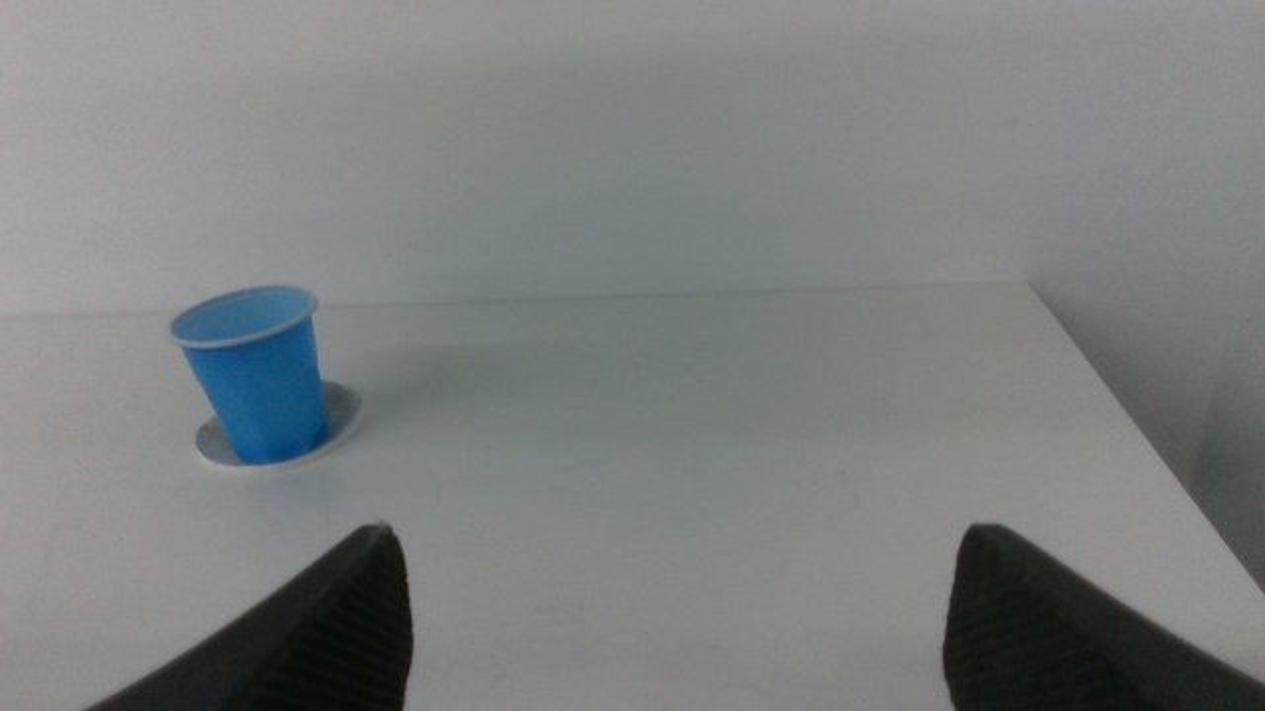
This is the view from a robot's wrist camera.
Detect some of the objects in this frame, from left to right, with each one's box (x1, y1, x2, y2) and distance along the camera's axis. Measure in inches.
blue plastic cup: [170, 286, 326, 464], 17.3 in
round silver coaster: [196, 381, 362, 474], 21.1 in

